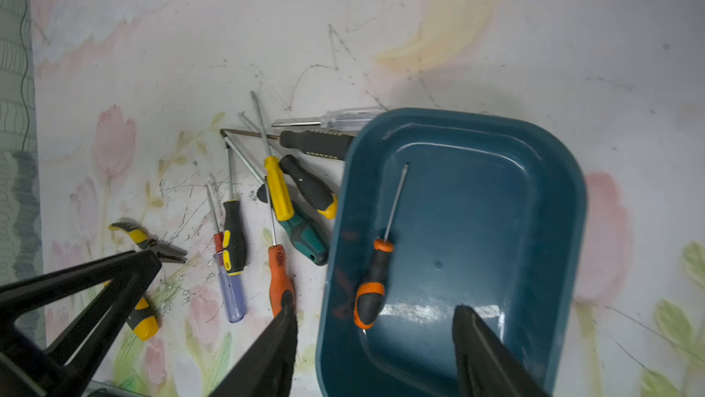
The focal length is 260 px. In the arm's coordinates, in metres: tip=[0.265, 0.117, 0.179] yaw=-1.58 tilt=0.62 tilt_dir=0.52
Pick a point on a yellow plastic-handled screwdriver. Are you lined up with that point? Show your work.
Yellow plastic-handled screwdriver: pixel (275, 176)
Spot straight below the gripper: (432, 240)
Offset right in the picture ≈ -0.159 m
Offset up in the picture ≈ 0.058 m
Picture right, in the arm's axes = (cos(yaw), sin(yaw)) = (cos(-1.58), sin(-1.58)) = (-0.009, -1.000)
Picture up, in the arm's axes = (-sin(yaw), cos(yaw)) = (1.000, -0.009)
Move = offset right × picture right + offset up × picture up = -0.159 × (-0.009, -1.000) + 0.058 × (1.000, -0.009) = (0.059, 0.158) m
New position = tip + move = (0.265, 0.117) + (0.059, 0.158) = (0.324, 0.275) m
Length of the move = √(0.059² + 0.158²) = 0.169 m
Lined up (within 0.02 m)? 0.169 ≥ 0.02, so no
